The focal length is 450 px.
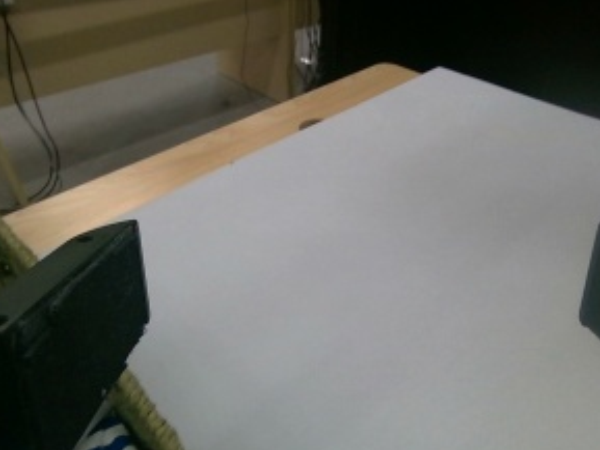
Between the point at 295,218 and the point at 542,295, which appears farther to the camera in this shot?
the point at 295,218

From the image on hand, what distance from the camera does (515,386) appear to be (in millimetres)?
278

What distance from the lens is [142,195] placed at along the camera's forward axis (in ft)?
1.52

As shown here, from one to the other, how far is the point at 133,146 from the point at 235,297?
59.87 inches

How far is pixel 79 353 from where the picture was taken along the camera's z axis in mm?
65

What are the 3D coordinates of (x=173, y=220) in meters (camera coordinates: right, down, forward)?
(-0.112, -0.004, 0.404)

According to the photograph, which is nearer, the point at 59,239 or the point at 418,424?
the point at 418,424

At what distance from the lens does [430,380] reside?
0.28 metres

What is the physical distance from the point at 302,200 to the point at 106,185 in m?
0.21

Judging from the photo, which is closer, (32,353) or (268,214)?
(32,353)

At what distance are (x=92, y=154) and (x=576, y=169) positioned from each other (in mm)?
1601

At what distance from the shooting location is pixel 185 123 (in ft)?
6.00

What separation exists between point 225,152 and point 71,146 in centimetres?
140.9

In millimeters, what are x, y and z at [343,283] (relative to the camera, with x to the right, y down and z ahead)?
(34, 45, 346)

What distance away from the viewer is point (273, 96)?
201.4 cm

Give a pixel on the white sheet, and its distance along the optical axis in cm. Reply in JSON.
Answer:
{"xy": [416, 251], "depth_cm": 37.2}

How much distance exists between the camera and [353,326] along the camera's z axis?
1.033 feet

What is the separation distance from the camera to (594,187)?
44.0cm
